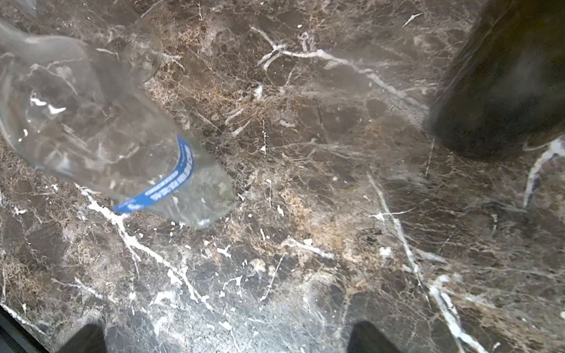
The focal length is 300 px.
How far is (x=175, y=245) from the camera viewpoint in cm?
30.7

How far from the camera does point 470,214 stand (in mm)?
265

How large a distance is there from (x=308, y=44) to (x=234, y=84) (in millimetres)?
85

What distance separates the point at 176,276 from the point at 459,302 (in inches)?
9.47

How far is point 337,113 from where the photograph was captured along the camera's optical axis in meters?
0.299

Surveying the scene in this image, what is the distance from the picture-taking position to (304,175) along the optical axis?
29.4cm

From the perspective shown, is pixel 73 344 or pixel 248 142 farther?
pixel 248 142

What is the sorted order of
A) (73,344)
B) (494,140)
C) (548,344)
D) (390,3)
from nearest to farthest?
(73,344)
(494,140)
(548,344)
(390,3)

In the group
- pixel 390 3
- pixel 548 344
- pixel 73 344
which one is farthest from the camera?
pixel 390 3

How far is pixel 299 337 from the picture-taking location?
27.1 cm

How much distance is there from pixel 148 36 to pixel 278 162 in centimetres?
23.6

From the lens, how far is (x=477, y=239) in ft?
0.857

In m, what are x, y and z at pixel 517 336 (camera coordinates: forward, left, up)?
(0.247, -0.157, -0.102)

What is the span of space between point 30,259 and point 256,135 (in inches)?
12.95

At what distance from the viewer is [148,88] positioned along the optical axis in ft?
1.146

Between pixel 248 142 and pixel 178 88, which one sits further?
pixel 178 88

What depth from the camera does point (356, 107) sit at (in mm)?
296

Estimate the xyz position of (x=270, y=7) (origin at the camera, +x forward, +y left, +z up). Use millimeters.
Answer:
(333, 14, 174)

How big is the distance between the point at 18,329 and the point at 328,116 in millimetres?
437

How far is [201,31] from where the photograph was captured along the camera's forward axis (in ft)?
1.141

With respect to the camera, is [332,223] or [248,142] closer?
[332,223]

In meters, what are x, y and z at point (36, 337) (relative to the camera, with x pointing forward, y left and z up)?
(0.322, 0.294, -0.181)

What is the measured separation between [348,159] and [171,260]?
199 millimetres
